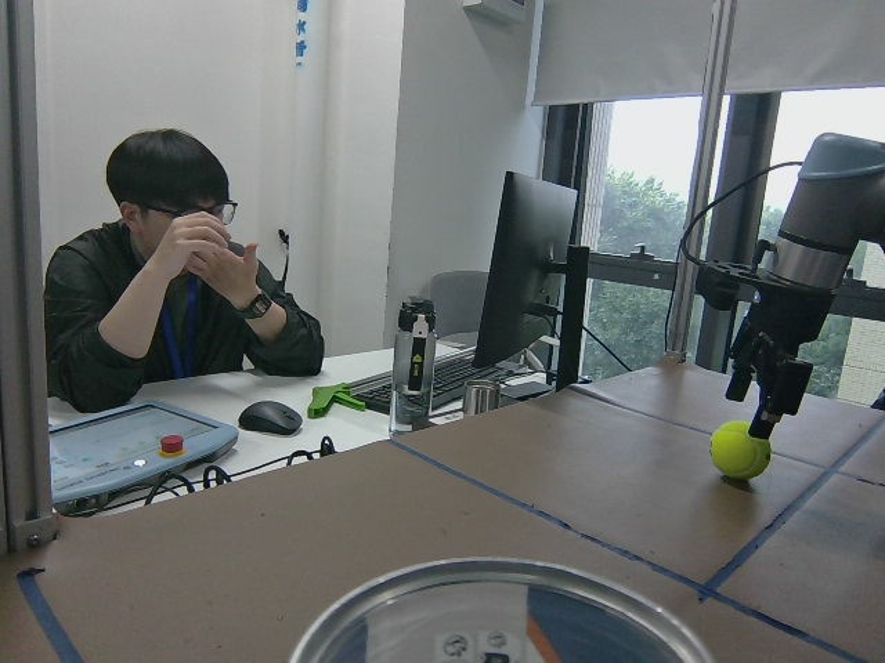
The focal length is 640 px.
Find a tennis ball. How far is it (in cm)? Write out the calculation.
Location: (741, 456)
Opposite edges: (739, 421), (739, 478)
Apparent span = 478 - 421 = 57 px
True span ~ 6.5 cm
Distance from the camera = focal length * true span / apparent span = 640 * 6.5 / 57 = 73.0 cm
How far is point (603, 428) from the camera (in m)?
0.899
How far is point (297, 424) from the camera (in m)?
1.073
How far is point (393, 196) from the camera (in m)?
2.404
